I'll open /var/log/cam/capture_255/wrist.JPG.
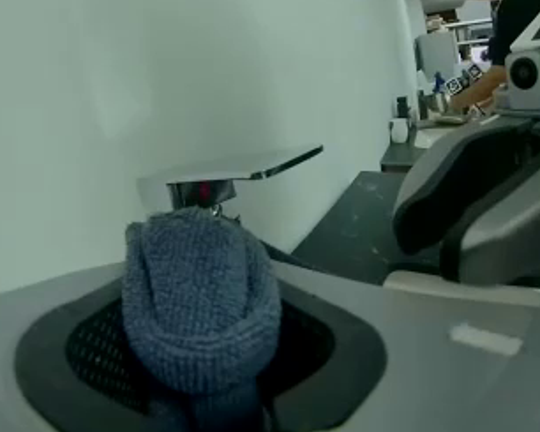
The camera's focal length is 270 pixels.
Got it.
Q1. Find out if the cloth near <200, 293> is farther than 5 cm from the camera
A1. Yep.

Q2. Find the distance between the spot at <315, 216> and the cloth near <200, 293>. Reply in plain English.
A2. Best guess: 41.0 cm.

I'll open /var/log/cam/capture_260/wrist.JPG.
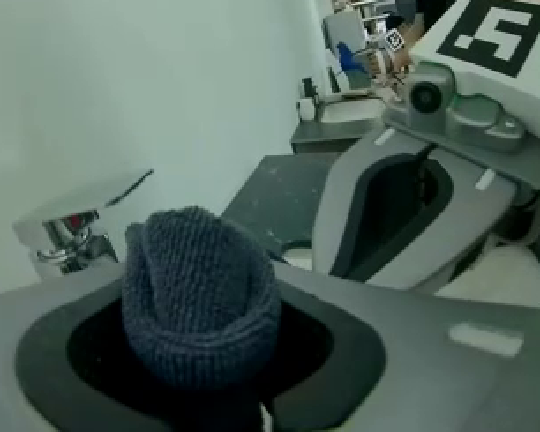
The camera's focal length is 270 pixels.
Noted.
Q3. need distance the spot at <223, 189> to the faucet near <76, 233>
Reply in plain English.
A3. 35.6 cm

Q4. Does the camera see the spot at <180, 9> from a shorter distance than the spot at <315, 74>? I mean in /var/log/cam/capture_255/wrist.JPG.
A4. Yep.

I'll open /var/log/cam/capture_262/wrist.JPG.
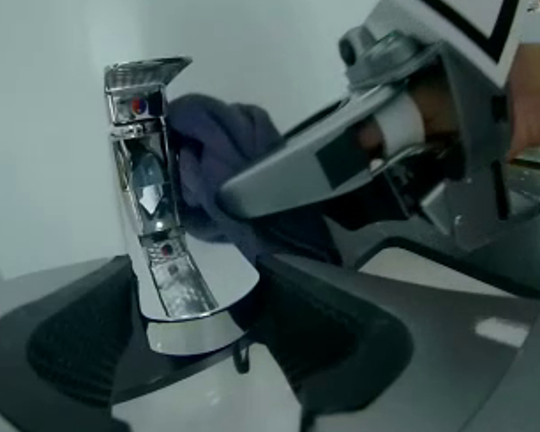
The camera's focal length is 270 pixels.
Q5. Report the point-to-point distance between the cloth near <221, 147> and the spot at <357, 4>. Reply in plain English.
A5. That's roughly 40.8 cm.

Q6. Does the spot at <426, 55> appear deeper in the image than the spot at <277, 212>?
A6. Nope.

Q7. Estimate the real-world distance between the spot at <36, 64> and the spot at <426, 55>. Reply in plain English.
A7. About 25.8 cm, straight-line.

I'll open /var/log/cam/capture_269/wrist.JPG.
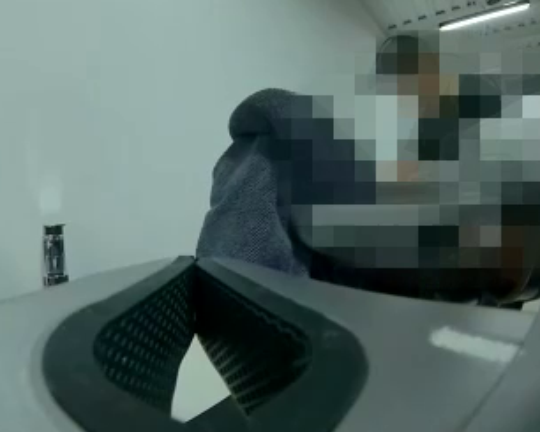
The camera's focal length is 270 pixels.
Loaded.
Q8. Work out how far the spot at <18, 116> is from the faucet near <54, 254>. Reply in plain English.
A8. approx 29.5 cm

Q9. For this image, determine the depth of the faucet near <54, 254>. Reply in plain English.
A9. Roughly 40.6 cm.

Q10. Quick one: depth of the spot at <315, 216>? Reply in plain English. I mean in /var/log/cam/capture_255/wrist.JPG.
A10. About 46.6 cm.

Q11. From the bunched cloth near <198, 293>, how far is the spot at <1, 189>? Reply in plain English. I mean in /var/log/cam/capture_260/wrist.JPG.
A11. That's roughly 19.1 cm.

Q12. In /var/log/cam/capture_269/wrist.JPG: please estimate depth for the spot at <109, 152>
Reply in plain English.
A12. Looks like 53.8 cm.

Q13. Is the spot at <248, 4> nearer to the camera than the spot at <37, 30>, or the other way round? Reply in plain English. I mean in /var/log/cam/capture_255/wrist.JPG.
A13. The spot at <37, 30>.

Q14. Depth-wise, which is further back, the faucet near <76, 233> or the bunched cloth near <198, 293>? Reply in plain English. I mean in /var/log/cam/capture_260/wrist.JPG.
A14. The faucet is deeper.

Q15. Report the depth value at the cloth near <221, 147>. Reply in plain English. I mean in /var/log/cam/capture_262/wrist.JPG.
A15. Its depth is about 13.8 cm.

